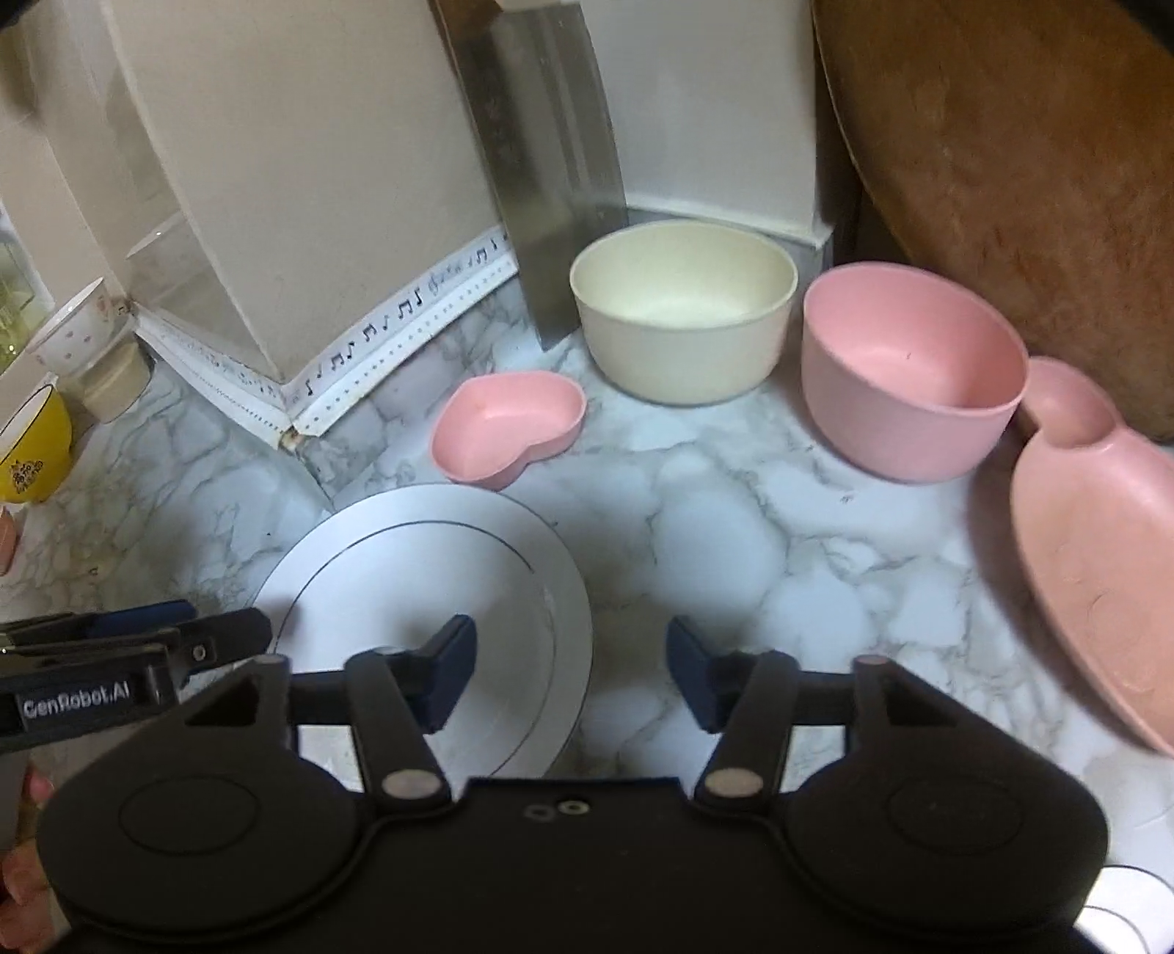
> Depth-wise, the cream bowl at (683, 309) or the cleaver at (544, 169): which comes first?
cleaver
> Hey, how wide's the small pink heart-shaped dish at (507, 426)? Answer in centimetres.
7.8
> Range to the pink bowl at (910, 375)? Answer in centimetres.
24.8
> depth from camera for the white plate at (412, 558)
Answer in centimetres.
23.7
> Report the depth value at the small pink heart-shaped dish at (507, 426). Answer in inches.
10.8
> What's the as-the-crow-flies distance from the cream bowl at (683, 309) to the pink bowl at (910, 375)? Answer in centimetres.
13.9
